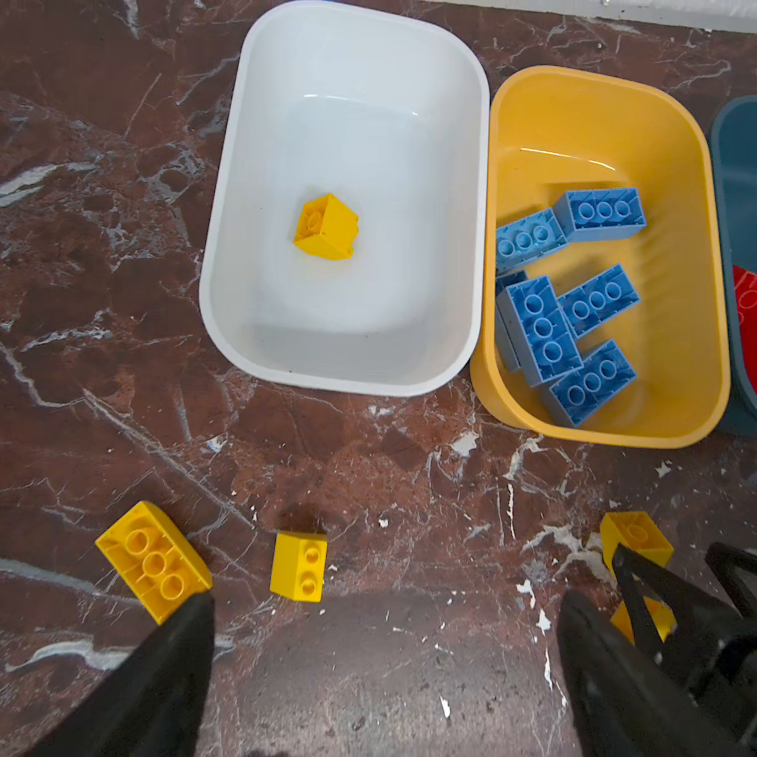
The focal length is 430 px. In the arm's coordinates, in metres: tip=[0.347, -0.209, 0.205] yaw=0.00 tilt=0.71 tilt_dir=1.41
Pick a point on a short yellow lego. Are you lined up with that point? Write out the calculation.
Short yellow lego: pixel (296, 579)
Spot straight below the gripper: (338, 531)
Gap right in the image ≈ -0.026 m
Gap up in the image ≈ -0.022 m
Image right, in the arm's axes = (cos(yaw), sin(yaw)) = (cos(0.00), sin(0.00)) = (1.000, 0.000)
Image up, in the arm's axes = (-sin(yaw), cos(yaw)) = (0.000, 1.000)
Move = gap right · image right + gap up · image up = -0.026 · (1.000, 0.000) + (-0.022) · (0.000, 1.000) = (-0.026, -0.022) m
Target = tip + move = (0.347, -0.209) + (-0.026, -0.022) = (0.321, -0.231) m
Length of the move = √((-0.026)² + (-0.022)²) = 0.034 m
Lined up (within 0.02 m)? 0.034 ≥ 0.02, so no
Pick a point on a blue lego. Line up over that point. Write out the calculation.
Blue lego: pixel (536, 324)
Spot straight below the gripper: (338, 531)
Gap right in the image ≈ 0.128 m
Gap up in the image ≈ 0.127 m
Image right, in the arm's axes = (cos(yaw), sin(yaw)) = (cos(0.00), sin(0.00)) = (1.000, 0.000)
Image up, in the arm's axes = (-sin(yaw), cos(yaw)) = (0.000, 1.000)
Move = gap right · image right + gap up · image up = 0.128 · (1.000, 0.000) + 0.127 · (0.000, 1.000) = (0.128, 0.127) m
Target = tip + move = (0.347, -0.209) + (0.128, 0.127) = (0.475, -0.082) m
Length of the move = √(0.128² + 0.127²) = 0.180 m
Lined up to begin with (within 0.02 m)? 0.180 ≥ 0.02, so no
